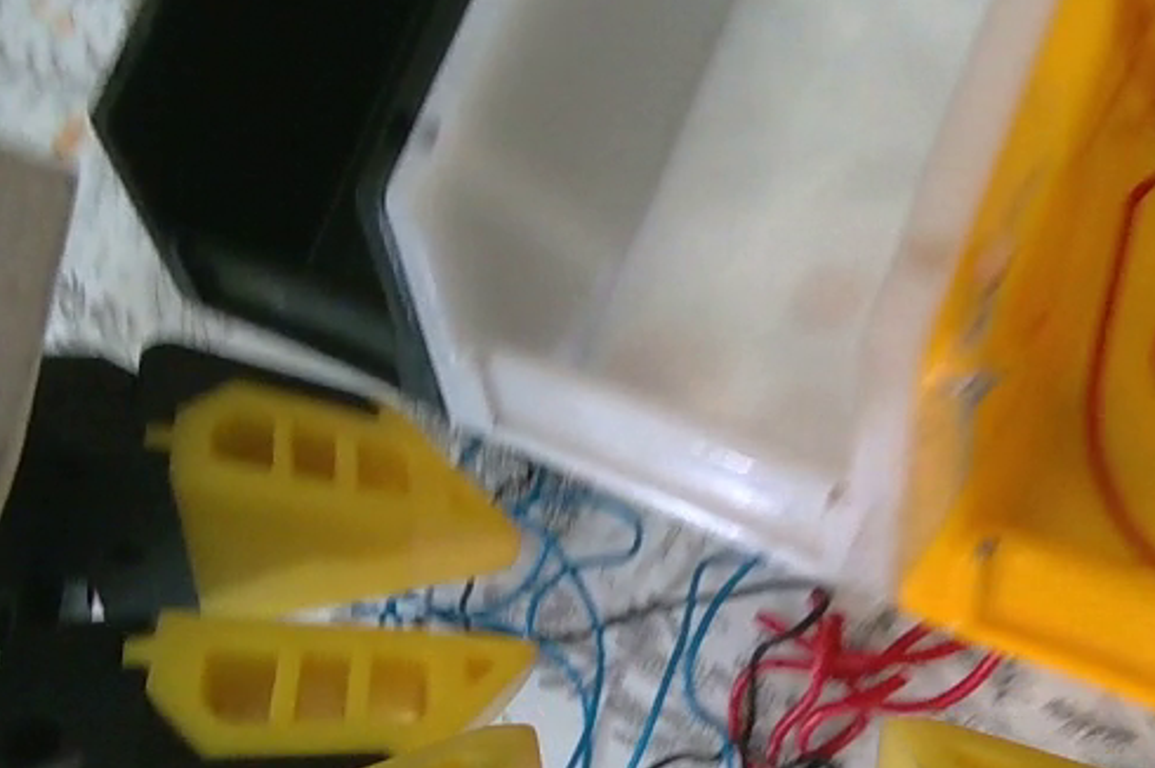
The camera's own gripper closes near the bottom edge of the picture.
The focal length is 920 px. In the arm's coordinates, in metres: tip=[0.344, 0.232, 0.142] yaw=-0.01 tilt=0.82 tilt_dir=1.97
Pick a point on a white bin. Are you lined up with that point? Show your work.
White bin: pixel (677, 227)
Going straight down, the gripper lands at: (928, 725)
Offset right in the image ≈ -0.056 m
Offset up in the image ≈ 0.131 m
Image right, in the arm's axes = (cos(yaw), sin(yaw)) = (cos(-0.01), sin(-0.01)) = (1.000, -0.010)
Image up, in the arm's axes = (-sin(yaw), cos(yaw)) = (0.010, 1.000)
Move = offset right × image right + offset up × image up = -0.056 × (1.000, -0.010) + 0.131 × (0.010, 1.000) = (-0.055, 0.132) m
Goal = tip + move = (0.344, 0.232) + (-0.055, 0.132) = (0.289, 0.364) m
Length of the move = √((-0.055)² + 0.132²) = 0.143 m
Lined up (within 0.02 m)? 0.143 ≥ 0.02, so no
